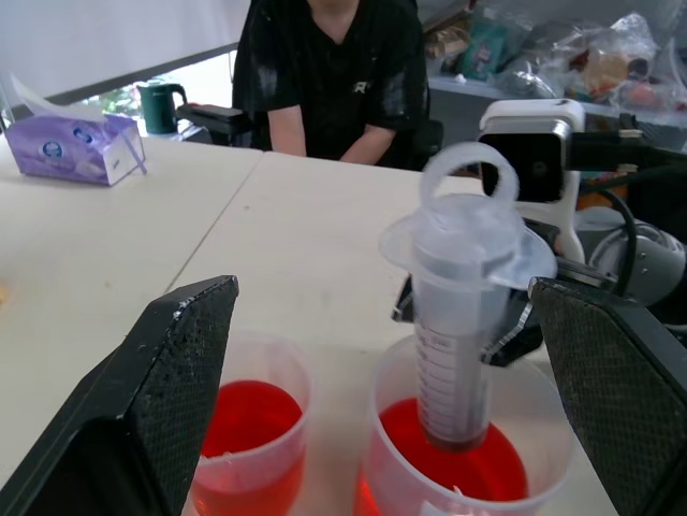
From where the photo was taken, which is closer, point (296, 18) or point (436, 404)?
point (436, 404)

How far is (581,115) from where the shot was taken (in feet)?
0.630

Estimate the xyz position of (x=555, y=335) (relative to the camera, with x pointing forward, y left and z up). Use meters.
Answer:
(0.089, -0.045, -0.016)

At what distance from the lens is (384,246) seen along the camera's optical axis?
0.158 meters

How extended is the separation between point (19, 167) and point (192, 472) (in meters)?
0.607

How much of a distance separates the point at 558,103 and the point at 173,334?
201 millimetres

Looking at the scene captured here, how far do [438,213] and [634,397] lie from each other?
0.279 ft

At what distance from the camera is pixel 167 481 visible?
6.6 centimetres

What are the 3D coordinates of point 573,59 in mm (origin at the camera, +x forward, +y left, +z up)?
(1313, -729, 639)

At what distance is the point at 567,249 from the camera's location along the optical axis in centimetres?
22.5

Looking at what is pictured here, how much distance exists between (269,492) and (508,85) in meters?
1.439

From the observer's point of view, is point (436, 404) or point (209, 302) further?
point (436, 404)

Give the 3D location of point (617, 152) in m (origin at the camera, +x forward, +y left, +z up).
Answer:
(0.185, -0.122, 0.049)

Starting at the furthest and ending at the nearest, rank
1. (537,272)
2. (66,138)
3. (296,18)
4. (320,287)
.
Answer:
(296,18)
(66,138)
(320,287)
(537,272)

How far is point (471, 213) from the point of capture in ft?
0.456

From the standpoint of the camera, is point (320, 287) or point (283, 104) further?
point (283, 104)

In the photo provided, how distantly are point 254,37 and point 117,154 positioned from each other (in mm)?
550

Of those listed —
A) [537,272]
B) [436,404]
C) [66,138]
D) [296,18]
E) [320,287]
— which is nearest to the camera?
[537,272]

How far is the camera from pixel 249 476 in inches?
7.67

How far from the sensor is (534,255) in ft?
0.466

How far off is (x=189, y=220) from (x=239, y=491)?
1.148ft

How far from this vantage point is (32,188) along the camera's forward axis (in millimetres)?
509

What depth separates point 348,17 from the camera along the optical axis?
0.908 metres
